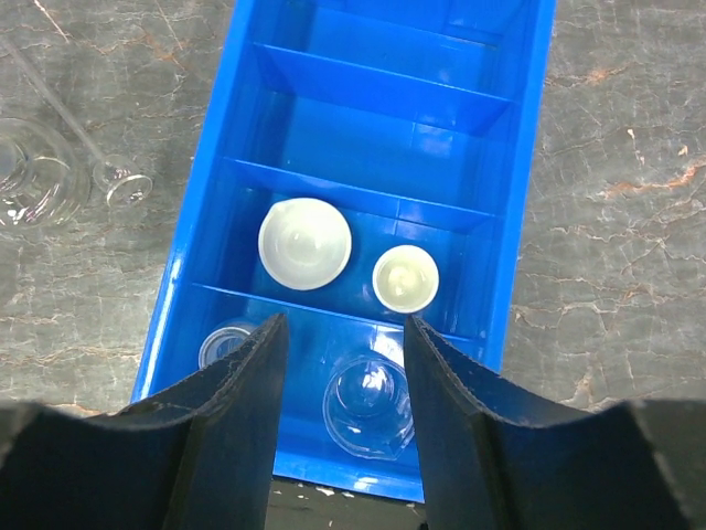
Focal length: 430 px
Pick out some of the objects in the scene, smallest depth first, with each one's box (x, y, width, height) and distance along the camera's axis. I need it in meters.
- small white cup: [373, 245, 66, 69]; 0.294 m
- small white cup: [258, 198, 94, 92]; 0.307 m
- blue plastic organizer tray: [132, 0, 423, 500]; 0.343 m

